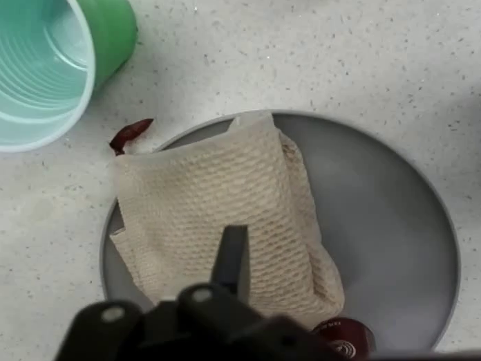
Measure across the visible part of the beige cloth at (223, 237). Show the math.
Actual size ≈ 14.1 cm
Opposite edges: (128, 268), (314, 209)
Size in pixels = sqrt((314 - 128)^2 + (268 - 209)^2) = 195 px
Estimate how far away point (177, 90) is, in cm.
33.7
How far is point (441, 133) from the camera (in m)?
0.344
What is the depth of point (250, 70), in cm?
33.1
